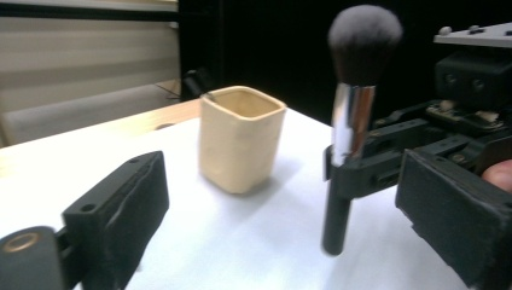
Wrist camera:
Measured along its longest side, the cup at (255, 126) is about 14 cm.
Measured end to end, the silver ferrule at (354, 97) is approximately 5 cm.
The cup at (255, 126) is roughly 9 cm across.
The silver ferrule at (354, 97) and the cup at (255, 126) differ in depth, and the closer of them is the silver ferrule.
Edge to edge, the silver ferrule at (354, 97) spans 2 cm.
